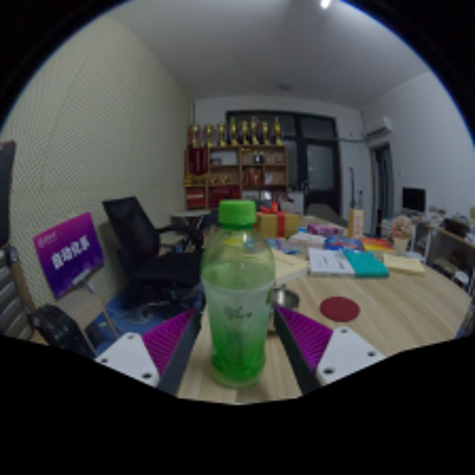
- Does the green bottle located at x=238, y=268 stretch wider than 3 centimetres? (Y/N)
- Y.
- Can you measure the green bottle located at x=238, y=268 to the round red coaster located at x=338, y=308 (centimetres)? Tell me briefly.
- Looks like 29.8 centimetres.
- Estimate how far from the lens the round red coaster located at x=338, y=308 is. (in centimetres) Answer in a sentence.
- It's 31.3 centimetres away.
